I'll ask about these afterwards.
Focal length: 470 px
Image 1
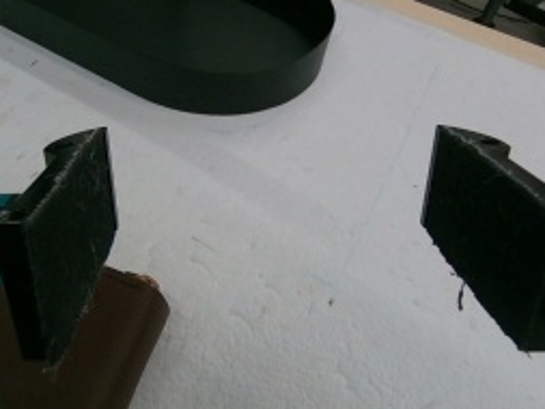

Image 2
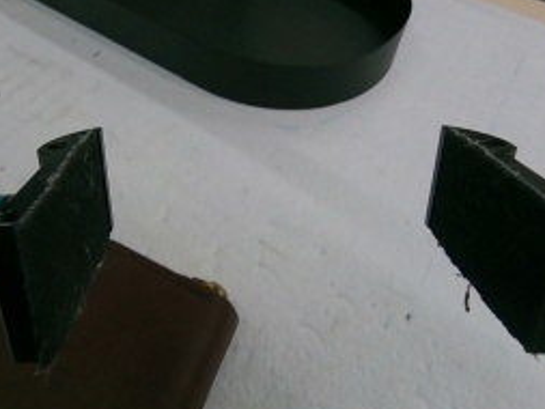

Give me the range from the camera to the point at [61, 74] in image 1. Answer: 10.3 inches
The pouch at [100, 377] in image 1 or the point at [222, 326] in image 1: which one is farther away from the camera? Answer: the point at [222, 326] in image 1
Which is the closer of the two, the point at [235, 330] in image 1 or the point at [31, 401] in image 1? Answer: the point at [31, 401] in image 1
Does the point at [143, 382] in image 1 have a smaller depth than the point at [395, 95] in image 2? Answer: yep
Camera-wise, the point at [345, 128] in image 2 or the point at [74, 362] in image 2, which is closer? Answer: the point at [74, 362] in image 2
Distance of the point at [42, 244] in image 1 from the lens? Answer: 2.9 inches
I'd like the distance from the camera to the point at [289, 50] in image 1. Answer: 12.3 inches
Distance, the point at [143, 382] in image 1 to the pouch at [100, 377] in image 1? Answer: 1.1 inches
